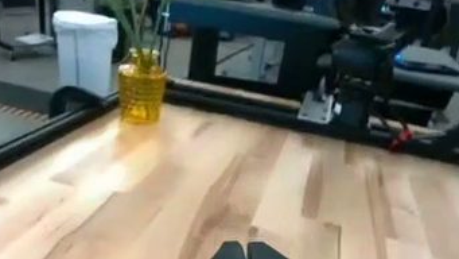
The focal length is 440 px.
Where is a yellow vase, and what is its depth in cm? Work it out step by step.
Position in the image: (142, 73)
Edges: (142, 55), (142, 123)
Span in the image = 123 − 55 = 68 px
Real span ≈ 9.7 cm
Depth = focal length × real span / span in the image = 440 × 9.7 / 68 = 62.8 cm
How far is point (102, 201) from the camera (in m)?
0.43
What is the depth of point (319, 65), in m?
0.99
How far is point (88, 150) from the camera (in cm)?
54.1
